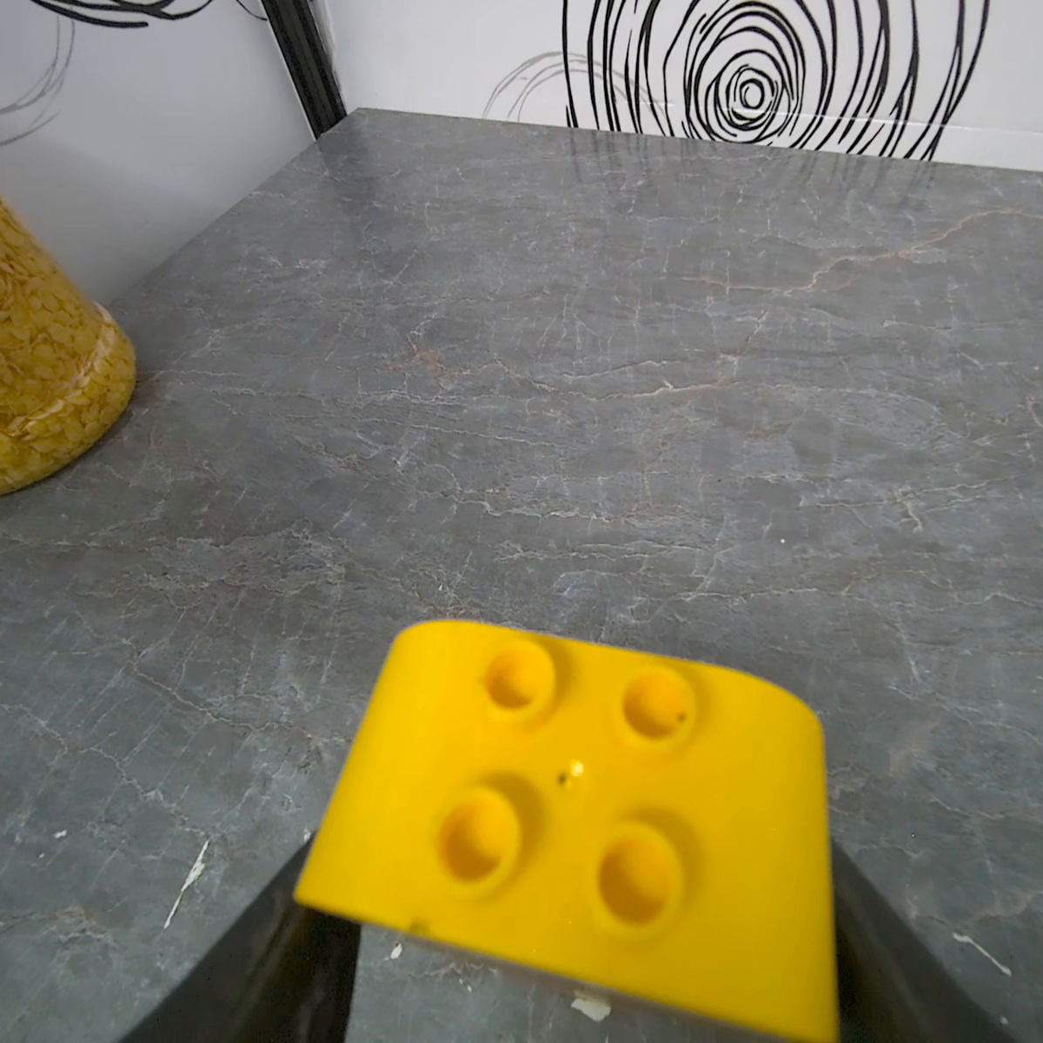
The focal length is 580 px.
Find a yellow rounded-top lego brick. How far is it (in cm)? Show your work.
Location: (576, 816)
Endpoints: (353, 742), (829, 873)
Apparent size = sqrt((829 - 353)^2 + (873 - 742)^2) = 494 px
Physical size ≈ 5.6 cm
Distance = focal length * physical size / apparent size = 580 * 5.6 / 494 = 6.6 cm
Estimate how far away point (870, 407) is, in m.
0.294
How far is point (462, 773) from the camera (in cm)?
6.5
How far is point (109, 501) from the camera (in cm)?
31.3
